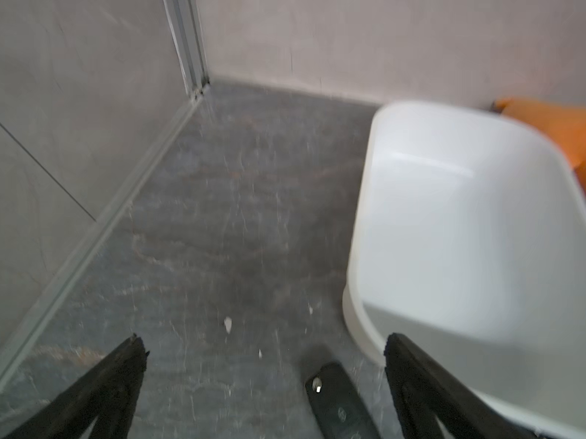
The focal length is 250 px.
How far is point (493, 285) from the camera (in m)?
0.224
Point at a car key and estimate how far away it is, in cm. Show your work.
Pixel: (345, 422)
Opposite edges: (317, 422), (361, 400)
Span in pixels = √((361 − 317)² + (422 − 400)²) = 49 px
True span ≈ 3.3 cm
Distance from the camera = focal length × true span / span in pixels = 250 × 3.3 / 49 = 16.8 cm
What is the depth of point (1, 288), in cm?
22.7
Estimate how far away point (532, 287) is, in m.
0.222
